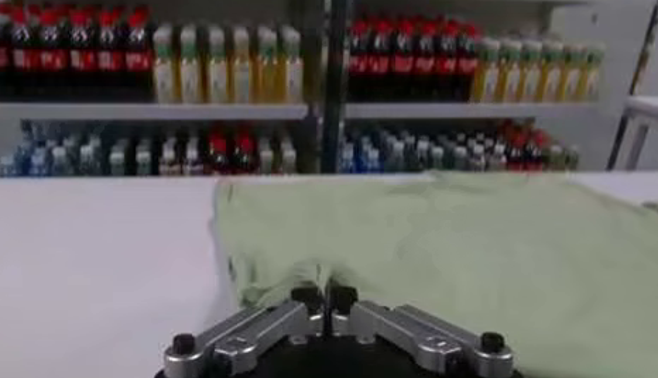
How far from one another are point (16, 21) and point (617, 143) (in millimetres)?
1785

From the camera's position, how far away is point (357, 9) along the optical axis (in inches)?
61.59

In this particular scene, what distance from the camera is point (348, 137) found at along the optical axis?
160.3 cm

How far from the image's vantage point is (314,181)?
660 millimetres

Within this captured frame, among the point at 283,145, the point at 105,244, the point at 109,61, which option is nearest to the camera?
the point at 105,244

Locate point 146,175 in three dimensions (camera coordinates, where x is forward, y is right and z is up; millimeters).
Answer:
(1323, -537, 39)

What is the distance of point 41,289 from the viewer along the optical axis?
394mm

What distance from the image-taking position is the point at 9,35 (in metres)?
1.104

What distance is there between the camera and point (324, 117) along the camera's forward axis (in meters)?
1.287

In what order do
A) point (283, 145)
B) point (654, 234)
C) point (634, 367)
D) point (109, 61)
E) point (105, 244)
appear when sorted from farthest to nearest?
point (283, 145) > point (109, 61) > point (654, 234) > point (105, 244) > point (634, 367)

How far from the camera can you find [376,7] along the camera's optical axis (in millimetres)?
1571

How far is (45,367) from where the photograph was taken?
319 mm

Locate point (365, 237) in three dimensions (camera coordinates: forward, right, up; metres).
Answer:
(0.525, 0.039, -0.054)

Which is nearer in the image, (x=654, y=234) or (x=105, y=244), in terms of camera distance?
(x=105, y=244)

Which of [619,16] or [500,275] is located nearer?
[500,275]

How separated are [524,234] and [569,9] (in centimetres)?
151.1

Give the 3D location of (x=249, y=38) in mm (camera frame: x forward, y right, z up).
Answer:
(1308, -231, 431)

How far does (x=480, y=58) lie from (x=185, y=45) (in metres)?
0.888

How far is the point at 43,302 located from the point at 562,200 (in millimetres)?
626

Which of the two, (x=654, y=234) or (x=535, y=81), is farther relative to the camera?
(x=535, y=81)

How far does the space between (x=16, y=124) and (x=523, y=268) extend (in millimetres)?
1481

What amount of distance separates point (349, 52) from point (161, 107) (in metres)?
0.554

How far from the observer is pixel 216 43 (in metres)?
1.246
